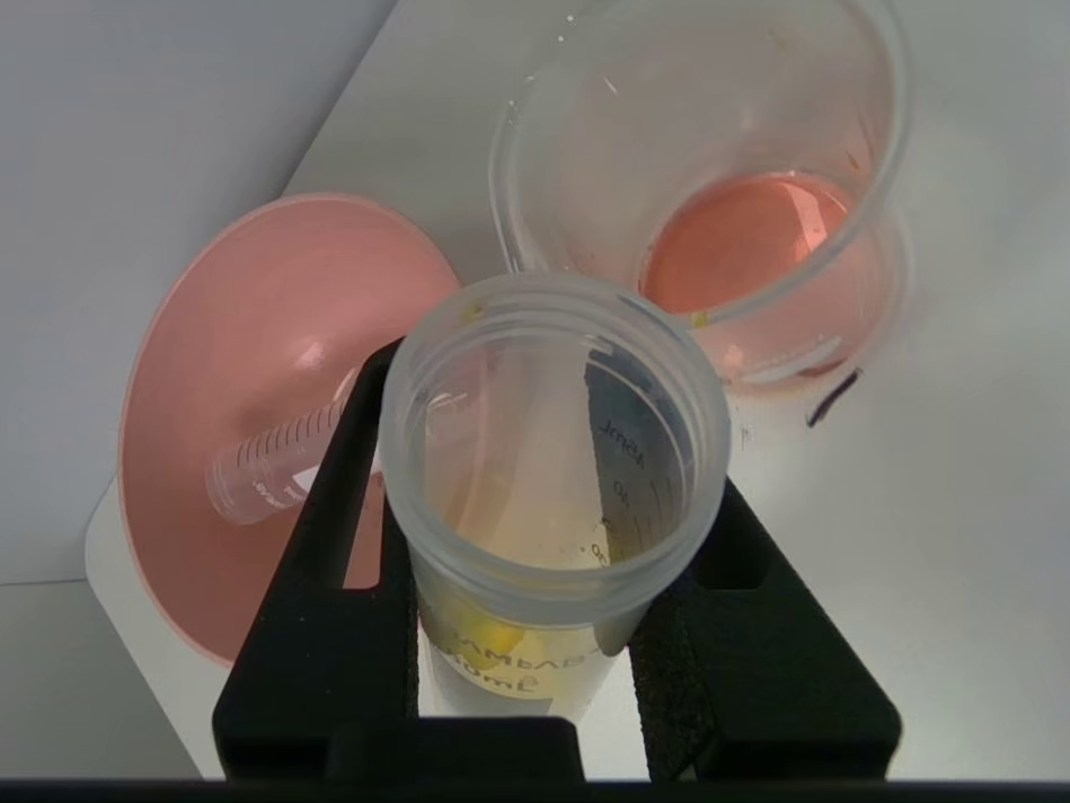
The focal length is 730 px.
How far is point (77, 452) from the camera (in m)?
0.352
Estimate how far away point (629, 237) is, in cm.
24.5
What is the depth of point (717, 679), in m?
0.068
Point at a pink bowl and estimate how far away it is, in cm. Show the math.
Position in the image: (312, 282)
Endpoints: (141, 575), (366, 201)
Span in pixels = sqrt((366 - 141)**2 + (575 - 201)**2) = 436 px
Actual span ~ 14.6 cm
Distance from the camera = focal length * actual span / span in pixels = 730 * 14.6 / 436 = 24.4 cm
